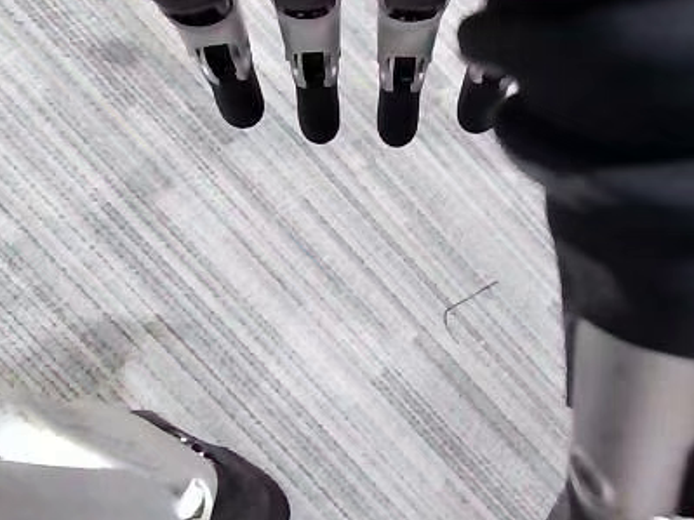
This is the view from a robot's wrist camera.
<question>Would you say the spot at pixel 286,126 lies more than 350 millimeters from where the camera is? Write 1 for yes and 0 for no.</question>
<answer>1</answer>
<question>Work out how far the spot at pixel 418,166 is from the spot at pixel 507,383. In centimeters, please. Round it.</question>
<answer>31 centimeters</answer>
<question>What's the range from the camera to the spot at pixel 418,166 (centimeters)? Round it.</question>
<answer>71 centimeters</answer>
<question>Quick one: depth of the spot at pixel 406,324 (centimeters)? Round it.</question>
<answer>63 centimeters</answer>
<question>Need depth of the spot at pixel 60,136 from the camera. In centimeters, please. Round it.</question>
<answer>57 centimeters</answer>
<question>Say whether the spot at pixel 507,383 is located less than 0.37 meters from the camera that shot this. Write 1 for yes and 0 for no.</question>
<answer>0</answer>
